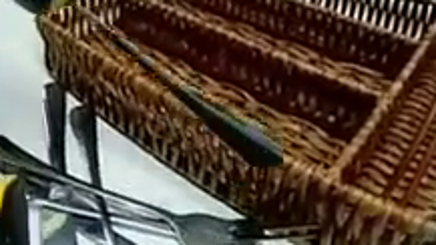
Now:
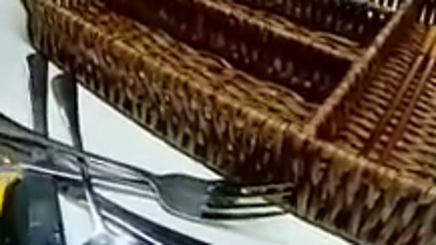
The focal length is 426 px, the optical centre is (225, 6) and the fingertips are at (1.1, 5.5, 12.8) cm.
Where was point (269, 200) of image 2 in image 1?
[293, 242]
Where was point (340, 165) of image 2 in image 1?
[366, 210]
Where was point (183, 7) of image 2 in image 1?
[205, 38]
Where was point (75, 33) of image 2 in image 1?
[94, 66]
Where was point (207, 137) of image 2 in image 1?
[230, 176]
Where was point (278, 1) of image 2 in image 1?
[301, 30]
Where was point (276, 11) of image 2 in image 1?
[299, 40]
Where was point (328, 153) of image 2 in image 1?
[354, 198]
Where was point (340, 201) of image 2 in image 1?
[364, 244]
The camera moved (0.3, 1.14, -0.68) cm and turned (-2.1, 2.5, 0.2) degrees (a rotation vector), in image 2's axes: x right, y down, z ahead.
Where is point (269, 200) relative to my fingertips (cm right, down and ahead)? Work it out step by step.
Match in image 1: (293, 242)
Lens distortion: too large to triangulate
Depth by eye ≈ 20.2 cm
Right of the camera ≈ 2.3 cm
Down from the camera ≈ 10.0 cm
Offset = (right, down, depth) − fingertips = (2.3, 10.0, 20.2) − (1.1, 5.5, 12.8) = (1.2, 4.5, 7.4) cm
Between the fingers? no
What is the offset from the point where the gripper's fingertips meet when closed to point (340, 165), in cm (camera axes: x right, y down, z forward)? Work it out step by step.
Match in image 1: (366, 210)
Lens distortion: too large to triangulate
Depth by eye ≈ 17.0 cm
Right of the camera ≈ 5.0 cm
Down from the camera ≈ 6.9 cm
Offset = (right, down, depth) − fingertips = (5.0, 6.9, 17.0) − (1.1, 5.5, 12.8) = (3.9, 1.4, 4.2) cm
Between the fingers? no
